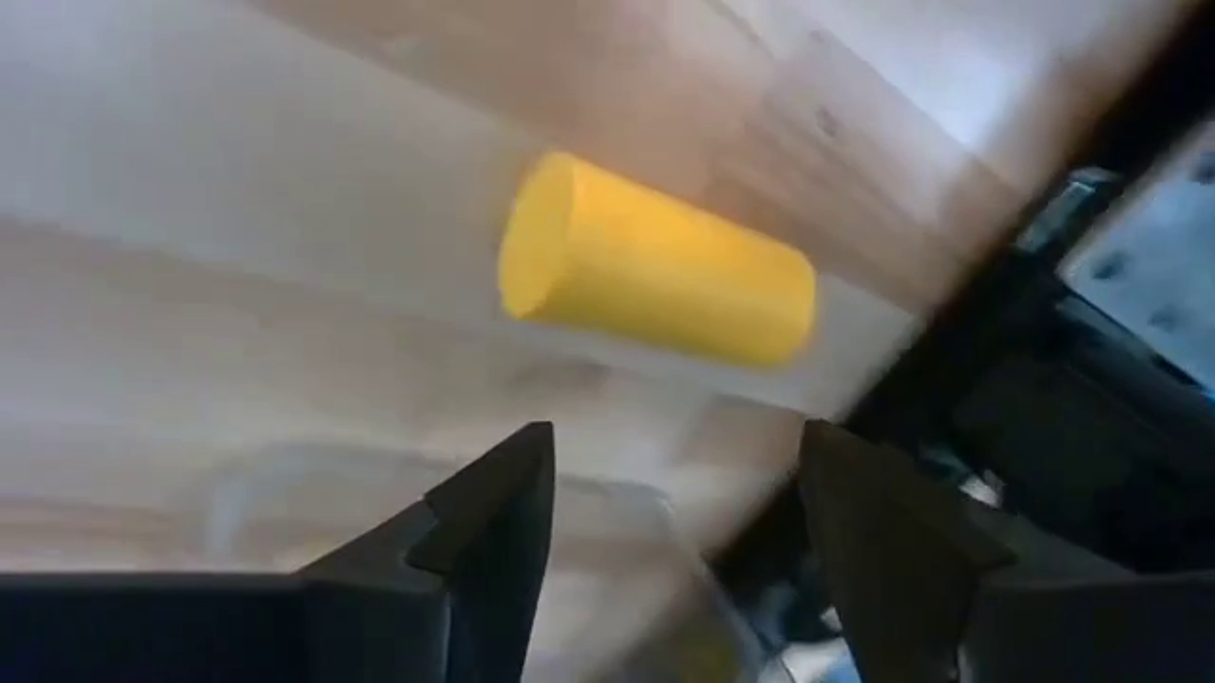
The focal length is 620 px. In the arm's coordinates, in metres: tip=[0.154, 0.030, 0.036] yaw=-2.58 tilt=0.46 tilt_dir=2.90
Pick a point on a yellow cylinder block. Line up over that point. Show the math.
Yellow cylinder block: pixel (654, 285)
Where the gripper would land: (593, 296)
Gap right in the image ~ 0.003 m
Gap up in the image ~ 0.022 m
Image right, in the arm's axes = (cos(yaw), sin(yaw)) = (cos(-2.58), sin(-2.58)) = (-0.846, -0.533)
Image up, in the arm's axes = (-sin(yaw), cos(yaw)) = (0.533, -0.846)
Move = gap right * image right + gap up * image up = 0.003 * (-0.846, -0.533) + 0.022 * (0.533, -0.846) = (0.009, -0.020) m
Goal = tip + move = (0.154, 0.030) + (0.009, -0.020) = (0.163, 0.010) m
Distance to move = sqrt(0.009**2 + (-0.020)**2) = 0.022 m
Lined up before moving (within 0.02 m)? 0.022 >= 0.02, so no
